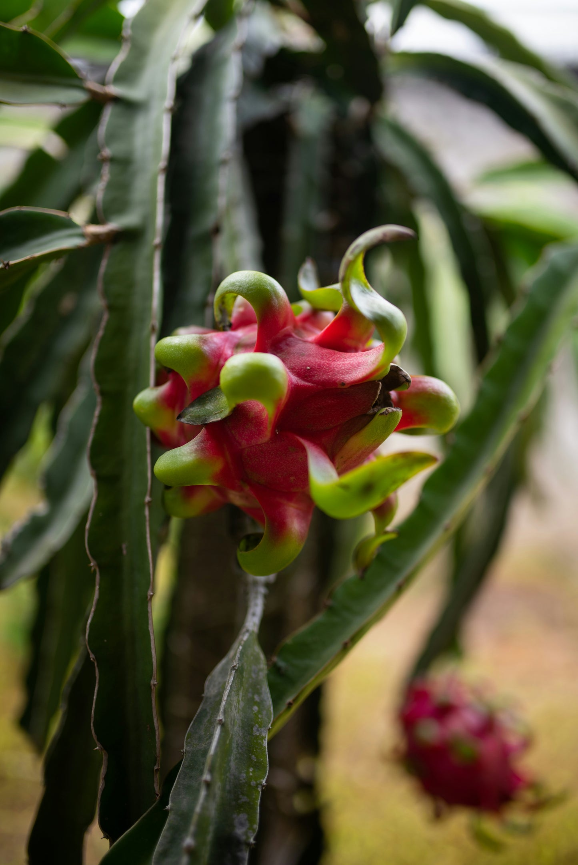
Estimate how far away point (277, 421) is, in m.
0.299
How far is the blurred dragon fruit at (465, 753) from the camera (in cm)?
86.3
